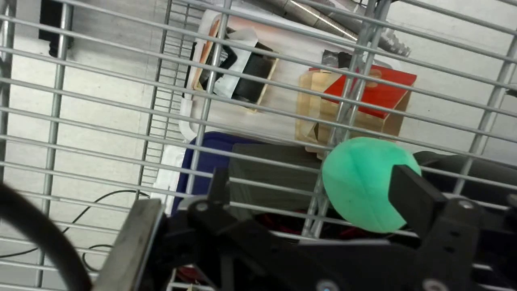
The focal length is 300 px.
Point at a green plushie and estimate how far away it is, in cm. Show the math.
Pixel: (360, 163)
Edge pixels: (354, 224), (381, 139)
Apparent size = √((381 − 354)² + (224 − 139)²) = 89 px
Actual size ≈ 6.0 cm
Depth = focal length × actual size ÷ apparent size = 300 × 6.0 ÷ 89 = 20.2 cm
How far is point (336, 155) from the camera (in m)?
0.208
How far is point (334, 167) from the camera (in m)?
0.205
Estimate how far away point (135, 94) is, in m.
0.889
